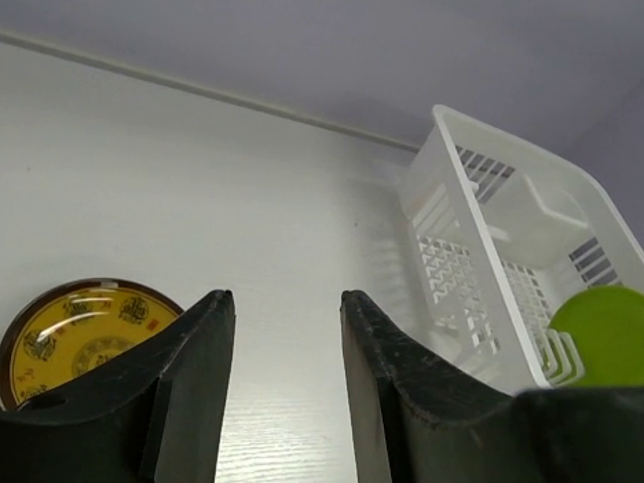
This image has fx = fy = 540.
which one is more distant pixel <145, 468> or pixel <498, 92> It would be pixel <498, 92>.
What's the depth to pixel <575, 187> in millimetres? Its depth is about 808mm.
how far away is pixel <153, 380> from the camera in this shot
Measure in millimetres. 83mm from the camera.
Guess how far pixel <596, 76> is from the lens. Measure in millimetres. 922mm.
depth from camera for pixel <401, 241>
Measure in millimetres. Close to 724mm.
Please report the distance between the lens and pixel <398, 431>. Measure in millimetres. Pixel <398, 431> sits about 62mm away.
